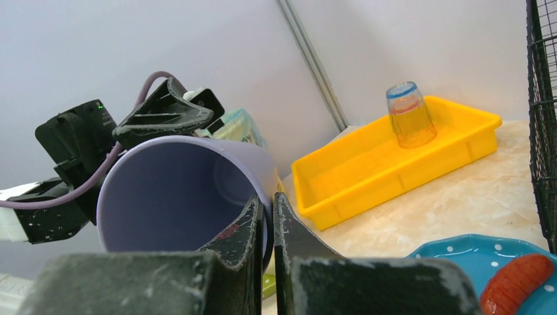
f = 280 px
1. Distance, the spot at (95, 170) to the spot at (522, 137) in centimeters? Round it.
65
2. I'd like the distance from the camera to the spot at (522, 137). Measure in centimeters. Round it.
48
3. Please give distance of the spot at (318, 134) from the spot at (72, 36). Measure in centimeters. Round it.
70
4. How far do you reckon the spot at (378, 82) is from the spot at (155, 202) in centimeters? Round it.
74
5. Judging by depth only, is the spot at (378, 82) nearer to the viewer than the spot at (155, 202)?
no
